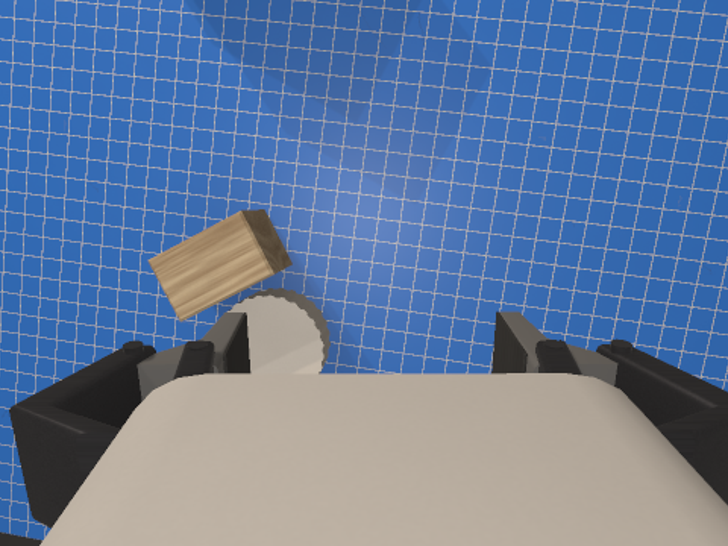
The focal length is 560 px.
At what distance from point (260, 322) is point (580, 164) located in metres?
0.164

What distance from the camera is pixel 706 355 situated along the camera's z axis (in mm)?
267

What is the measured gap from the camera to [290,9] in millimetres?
260

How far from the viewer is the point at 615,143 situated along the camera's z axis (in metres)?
0.258

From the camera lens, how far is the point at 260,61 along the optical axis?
26.4 cm

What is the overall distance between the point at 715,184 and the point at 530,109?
0.089m

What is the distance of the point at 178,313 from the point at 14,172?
12.8 cm

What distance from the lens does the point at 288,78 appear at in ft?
0.865

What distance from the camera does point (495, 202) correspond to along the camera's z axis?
264 mm

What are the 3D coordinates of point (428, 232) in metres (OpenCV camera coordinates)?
(0.030, -0.019, 0.268)

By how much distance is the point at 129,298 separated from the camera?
28.3cm

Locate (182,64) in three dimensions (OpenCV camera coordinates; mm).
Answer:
(-88, -101, 266)

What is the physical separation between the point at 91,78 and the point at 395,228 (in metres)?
0.167

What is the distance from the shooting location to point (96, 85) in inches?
10.64
